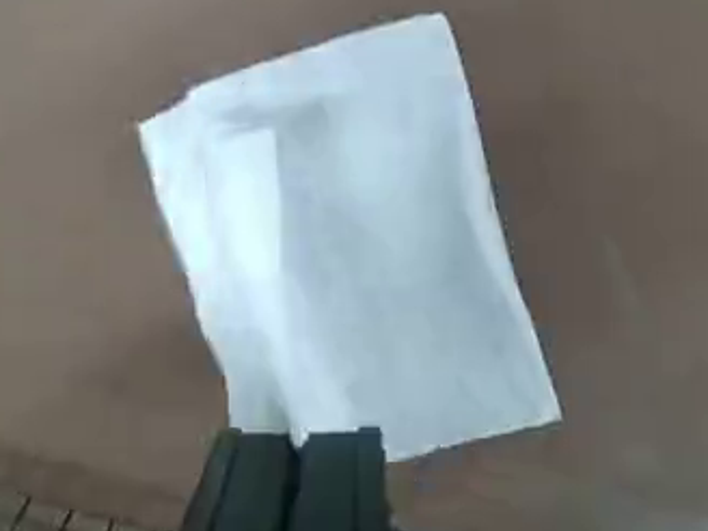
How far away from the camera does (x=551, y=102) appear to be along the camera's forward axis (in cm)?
21.4

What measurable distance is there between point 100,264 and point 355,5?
0.333ft

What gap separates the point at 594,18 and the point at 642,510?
15.7 centimetres

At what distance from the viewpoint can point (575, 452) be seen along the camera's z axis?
260mm

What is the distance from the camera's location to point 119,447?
0.862 feet

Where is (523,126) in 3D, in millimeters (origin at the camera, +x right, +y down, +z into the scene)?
(44, -37, 216)

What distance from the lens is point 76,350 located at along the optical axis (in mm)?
248

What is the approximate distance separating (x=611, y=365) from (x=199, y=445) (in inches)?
4.99

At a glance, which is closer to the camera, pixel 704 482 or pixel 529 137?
pixel 529 137

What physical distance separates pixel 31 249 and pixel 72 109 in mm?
44

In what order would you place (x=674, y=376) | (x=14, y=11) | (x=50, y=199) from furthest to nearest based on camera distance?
(x=674, y=376)
(x=50, y=199)
(x=14, y=11)

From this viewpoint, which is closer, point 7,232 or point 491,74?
point 491,74

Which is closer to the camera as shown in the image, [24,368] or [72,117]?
[72,117]

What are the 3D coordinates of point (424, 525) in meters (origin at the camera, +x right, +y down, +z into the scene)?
(0.022, 0.083, 0.274)

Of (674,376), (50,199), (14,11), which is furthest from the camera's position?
(674,376)

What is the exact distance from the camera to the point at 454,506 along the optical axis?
0.270m

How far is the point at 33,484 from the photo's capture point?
0.269 meters

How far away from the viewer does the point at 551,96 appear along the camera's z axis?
0.213 metres

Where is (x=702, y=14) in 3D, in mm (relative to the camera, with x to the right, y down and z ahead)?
(87, -63, 203)

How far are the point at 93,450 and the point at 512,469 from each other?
130 mm

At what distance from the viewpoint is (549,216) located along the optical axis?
0.227 m

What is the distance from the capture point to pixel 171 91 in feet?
0.702
